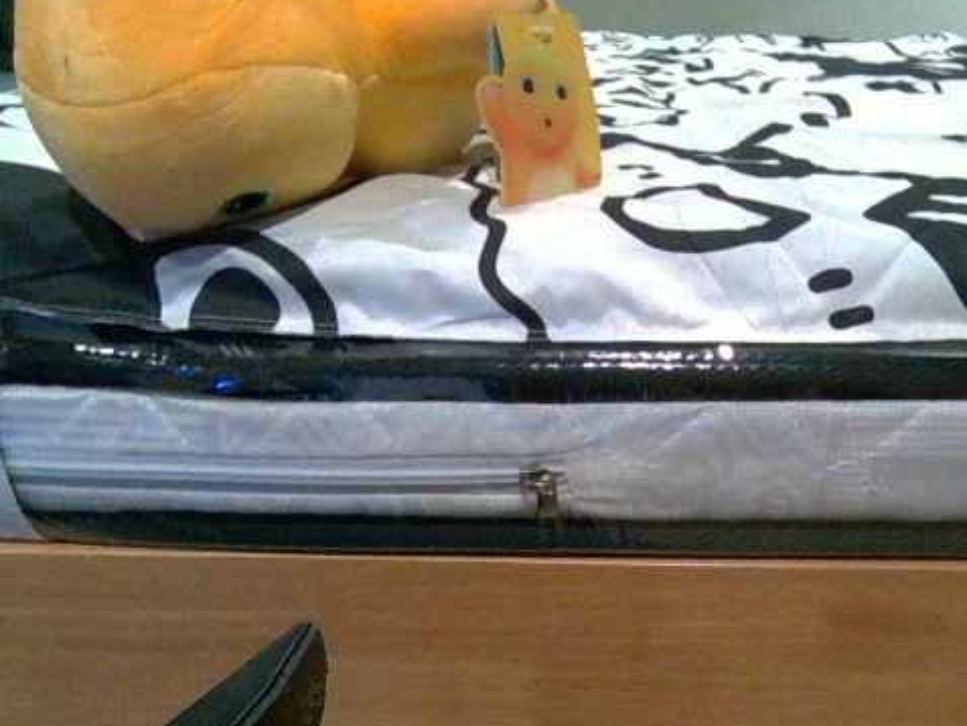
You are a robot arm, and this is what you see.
Which of the plush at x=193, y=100 or the tag at x=536, y=100 would a right-to-left scan of the image pass over second? The plush
If objects are stored in an array ordered by image column, with index 0 at the left, which gets the last index: the plush or the tag at x=536, y=100? The tag
